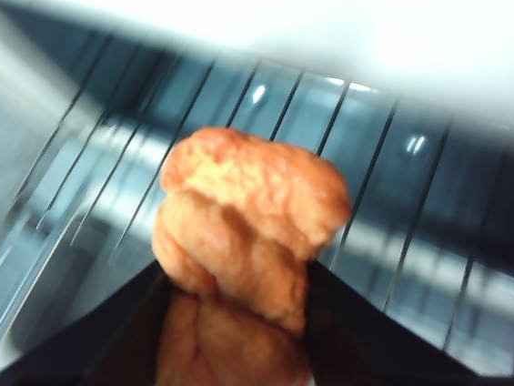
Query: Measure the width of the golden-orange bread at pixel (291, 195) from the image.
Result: About 2.5 centimetres.
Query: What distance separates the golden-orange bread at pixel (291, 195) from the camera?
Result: Roughly 11.5 centimetres from the viewpoint.
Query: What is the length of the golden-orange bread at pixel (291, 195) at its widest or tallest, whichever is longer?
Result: Around 5.4 centimetres, longest side.
